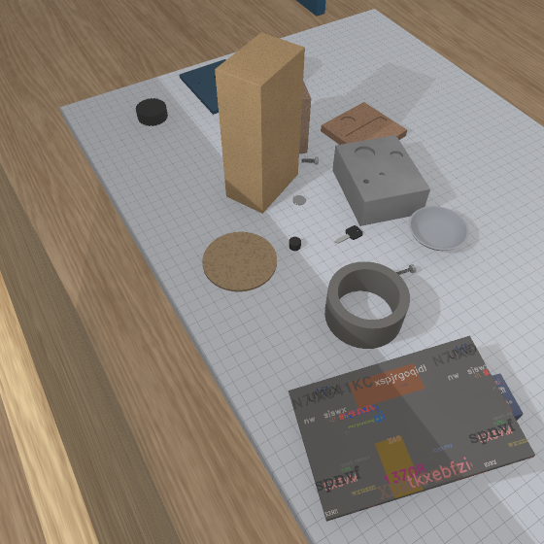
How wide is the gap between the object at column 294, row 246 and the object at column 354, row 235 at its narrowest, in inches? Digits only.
2.0
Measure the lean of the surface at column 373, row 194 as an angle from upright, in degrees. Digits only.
88
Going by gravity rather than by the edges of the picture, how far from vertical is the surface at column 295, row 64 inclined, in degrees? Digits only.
0
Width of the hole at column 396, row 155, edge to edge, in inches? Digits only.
0.8
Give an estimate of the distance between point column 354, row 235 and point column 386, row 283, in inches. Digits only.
4.6
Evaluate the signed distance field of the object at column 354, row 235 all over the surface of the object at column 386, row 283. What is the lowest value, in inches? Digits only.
2.9
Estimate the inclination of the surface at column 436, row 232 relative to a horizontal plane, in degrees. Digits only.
0
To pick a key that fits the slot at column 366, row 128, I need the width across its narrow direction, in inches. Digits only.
0.7
